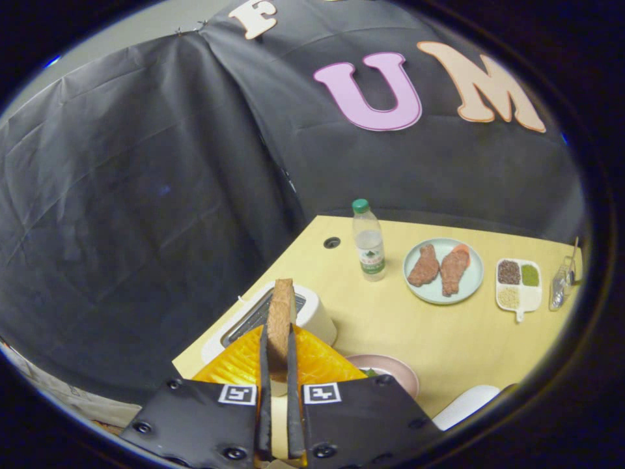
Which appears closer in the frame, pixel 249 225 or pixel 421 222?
pixel 421 222

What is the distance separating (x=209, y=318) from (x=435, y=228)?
882mm

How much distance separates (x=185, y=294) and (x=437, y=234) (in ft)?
2.825

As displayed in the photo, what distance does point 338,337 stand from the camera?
390 mm

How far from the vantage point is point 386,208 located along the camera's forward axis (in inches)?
28.30

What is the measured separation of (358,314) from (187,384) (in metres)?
0.421

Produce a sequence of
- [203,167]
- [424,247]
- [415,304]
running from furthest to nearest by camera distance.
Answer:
[203,167]
[424,247]
[415,304]

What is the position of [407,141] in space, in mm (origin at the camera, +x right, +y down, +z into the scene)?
(281, -302, 510)

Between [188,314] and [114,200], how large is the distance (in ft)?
1.798

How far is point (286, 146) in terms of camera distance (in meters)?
0.736

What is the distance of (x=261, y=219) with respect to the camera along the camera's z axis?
32.53 inches

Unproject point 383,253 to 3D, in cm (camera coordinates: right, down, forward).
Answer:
(15.6, 4.6, 45.0)

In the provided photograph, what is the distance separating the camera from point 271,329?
0.125 m

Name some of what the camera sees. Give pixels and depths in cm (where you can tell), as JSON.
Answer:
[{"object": "pink plate", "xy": [404, 372], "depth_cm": 26.1}, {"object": "white two-slot toaster", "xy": [308, 313], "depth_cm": 28.7}, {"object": "pale wooden desk", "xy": [432, 339], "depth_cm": 31.3}, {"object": "clear plastic water bottle", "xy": [368, 240]}]

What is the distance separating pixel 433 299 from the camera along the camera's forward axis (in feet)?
1.212

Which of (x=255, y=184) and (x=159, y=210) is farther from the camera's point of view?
(x=255, y=184)

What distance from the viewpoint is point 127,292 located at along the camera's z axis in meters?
0.490

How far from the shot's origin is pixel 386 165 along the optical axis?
616mm
